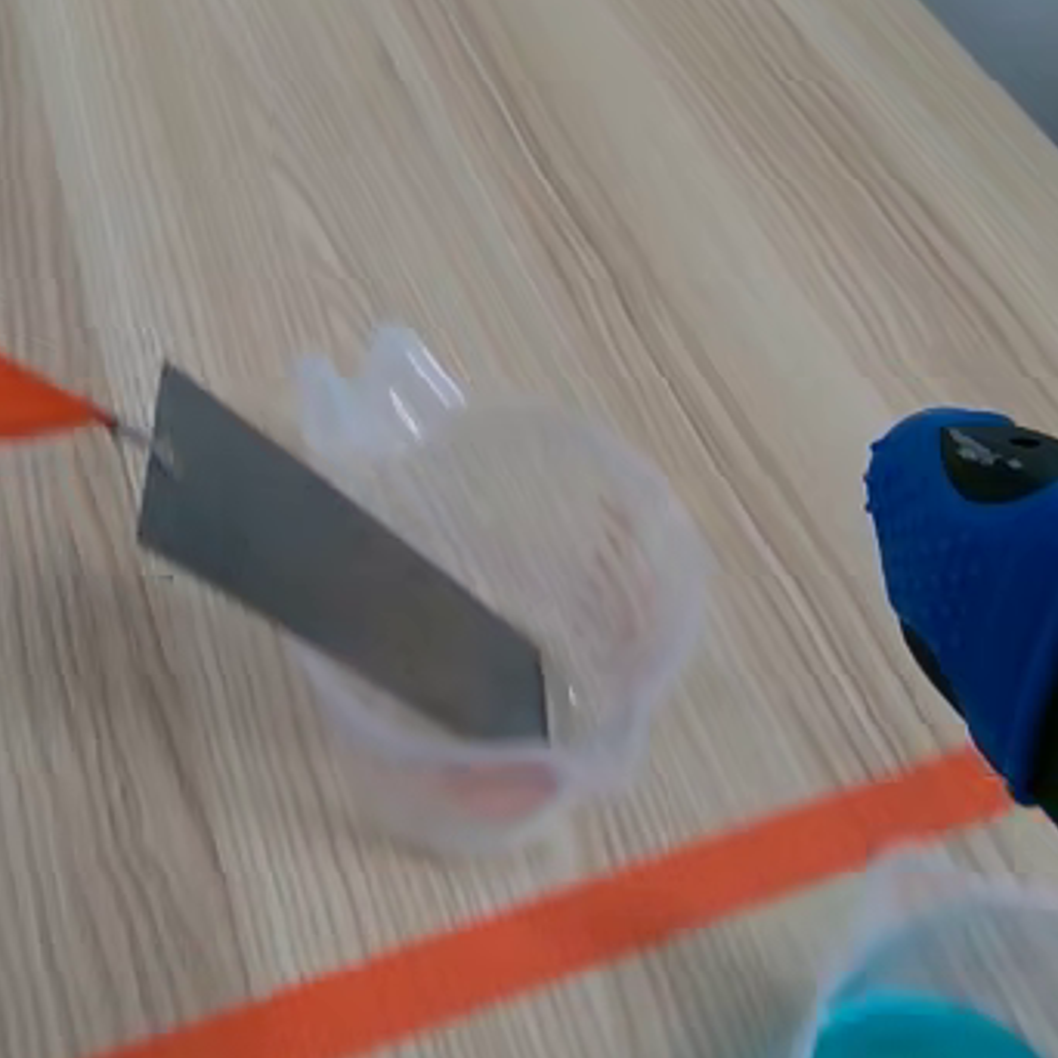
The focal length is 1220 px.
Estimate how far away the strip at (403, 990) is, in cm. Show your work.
Actual size ≈ 1.9 cm
Edges: (390, 953), (418, 1031)
Size in the image = √((418 - 390)² + (1031 - 953)²) = 83 px
Depth = focal length × actual size / size in the image = 1220 × 1.9 / 83 = 27.9 cm
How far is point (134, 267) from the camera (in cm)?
42.2
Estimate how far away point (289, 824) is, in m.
0.311
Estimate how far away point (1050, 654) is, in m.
0.092
